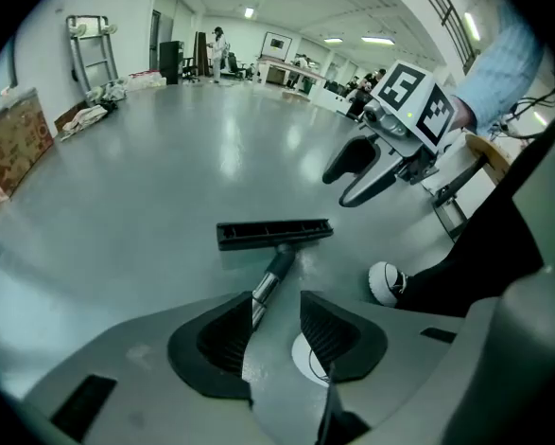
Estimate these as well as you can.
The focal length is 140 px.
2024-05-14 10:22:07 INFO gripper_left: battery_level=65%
**How far back from the lens is point [393, 247] in mm? Leave out the unit.**
448

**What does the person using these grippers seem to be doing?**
They seem to be handling a vacuum cleaner's floor head, perhaps to clean the floor.

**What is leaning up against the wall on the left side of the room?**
A metal ladder

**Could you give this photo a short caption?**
Handheld grippers and a vacuum tool in an office

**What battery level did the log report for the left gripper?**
The log reported a battery level of 65% for the left gripper.

**What's the distance from my viewpoint to the wand at pixel [267, 287] in mm? Leave out the unit.**
242

**Could you tell me how far apart point [391, 233] and the wand at pixel [267, 287] really are in mm? Leave out the unit.**
547

**Estimate the distance between the camera and point [358, 262]. In mm, please. Leave out the unit.**
367

